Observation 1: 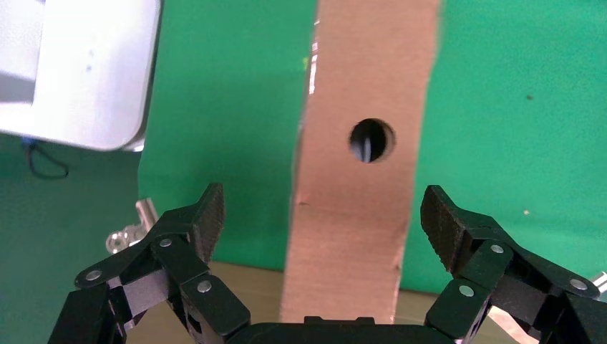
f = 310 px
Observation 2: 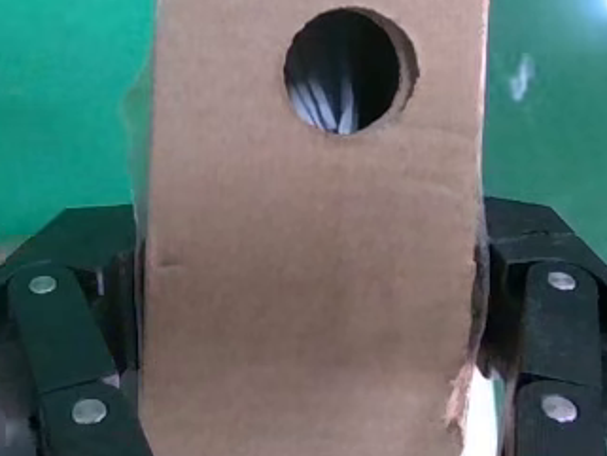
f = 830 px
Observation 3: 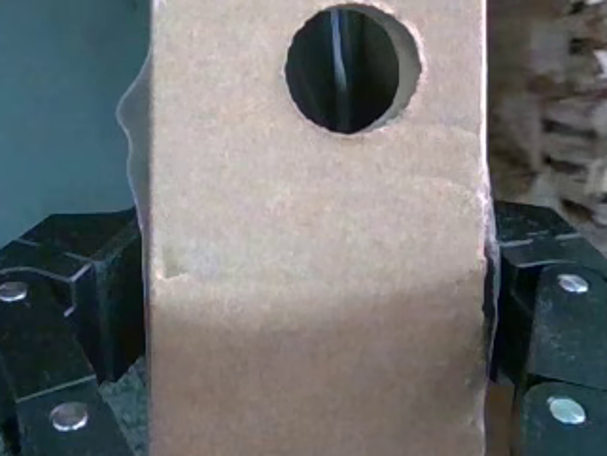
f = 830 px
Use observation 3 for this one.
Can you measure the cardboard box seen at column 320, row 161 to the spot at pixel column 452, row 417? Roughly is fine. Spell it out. Five centimetres
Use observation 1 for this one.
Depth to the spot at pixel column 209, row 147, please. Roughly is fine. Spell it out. Thirty-nine centimetres
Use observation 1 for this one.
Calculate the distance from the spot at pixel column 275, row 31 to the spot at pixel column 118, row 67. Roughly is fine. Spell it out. Twenty-two centimetres
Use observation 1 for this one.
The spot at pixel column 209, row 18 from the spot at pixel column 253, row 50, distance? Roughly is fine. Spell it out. Seven centimetres
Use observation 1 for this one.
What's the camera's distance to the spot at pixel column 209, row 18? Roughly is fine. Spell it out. Thirty-nine centimetres
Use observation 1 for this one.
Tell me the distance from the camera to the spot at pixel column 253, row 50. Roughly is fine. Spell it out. Thirty-eight centimetres
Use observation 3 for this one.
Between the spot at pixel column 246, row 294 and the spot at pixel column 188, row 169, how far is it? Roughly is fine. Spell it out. Two centimetres
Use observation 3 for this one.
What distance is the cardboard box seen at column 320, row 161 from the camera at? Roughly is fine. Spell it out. Thirteen centimetres
